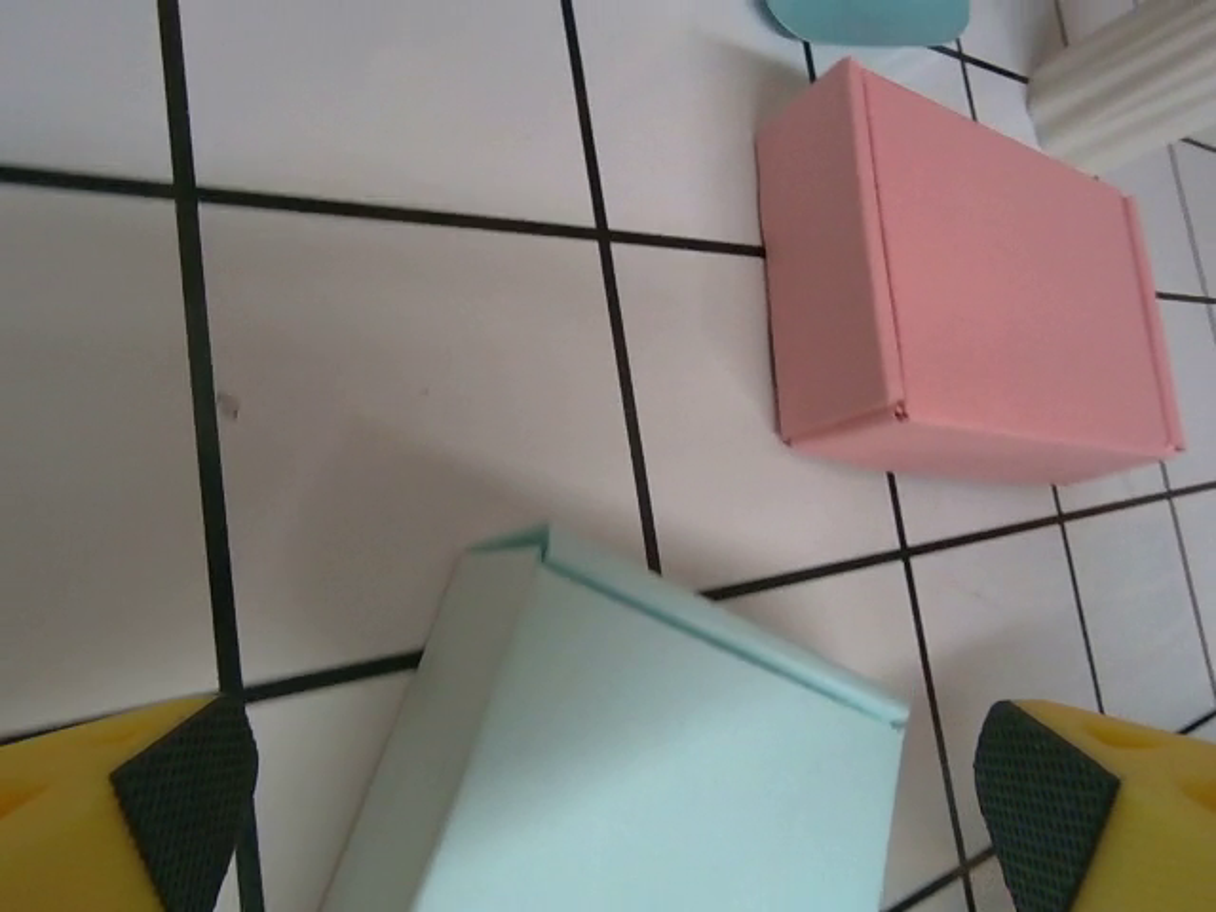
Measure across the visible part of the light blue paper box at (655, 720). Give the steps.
Physical size ~ 11.2 cm
Opposite edges: (399, 720), (905, 720)
Apparent size = 905 - 399 = 506 px
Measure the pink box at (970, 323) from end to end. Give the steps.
Physical size ~ 11.6 cm
Opposite edges: (952, 113), (984, 478)
Apparent size = sqrt((984 - 952)**2 + (478 - 113)**2) = 366 px
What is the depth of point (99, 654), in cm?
13.0
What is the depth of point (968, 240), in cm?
21.7
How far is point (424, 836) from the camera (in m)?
0.12
